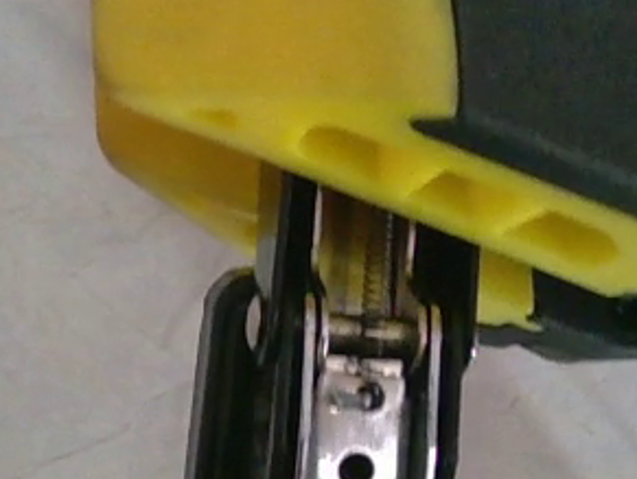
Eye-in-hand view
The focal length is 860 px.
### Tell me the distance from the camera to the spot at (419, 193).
I'd estimate 8.3 cm.

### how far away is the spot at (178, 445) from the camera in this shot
Approximately 28.3 cm.

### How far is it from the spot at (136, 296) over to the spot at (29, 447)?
roughly 7.6 cm

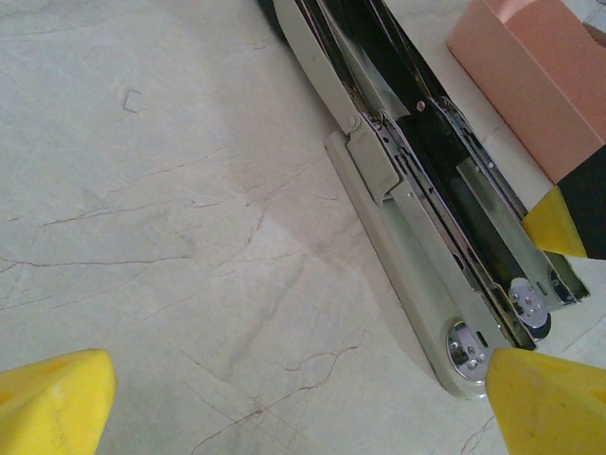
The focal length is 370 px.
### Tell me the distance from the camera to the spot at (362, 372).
I'd estimate 16.3 cm.

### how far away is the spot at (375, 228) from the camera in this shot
Approximately 19.3 cm.

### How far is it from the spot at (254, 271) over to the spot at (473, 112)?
roughly 22.6 cm

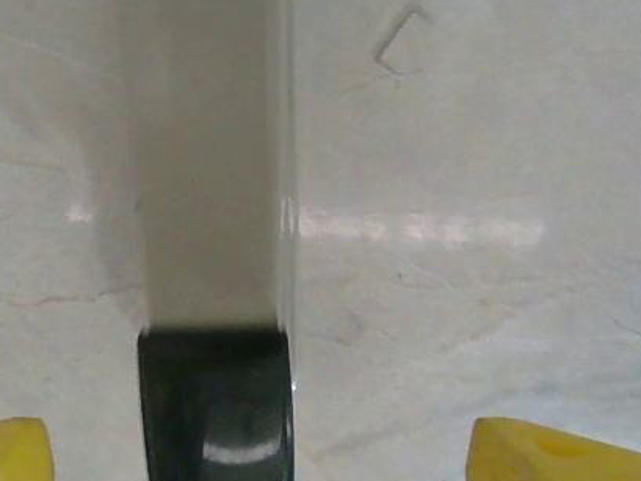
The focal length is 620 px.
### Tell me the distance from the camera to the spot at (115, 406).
I'd estimate 18.2 cm.

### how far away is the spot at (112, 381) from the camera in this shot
Approximately 17.6 cm.

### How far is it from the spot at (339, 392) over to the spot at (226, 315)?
roughly 4.4 cm

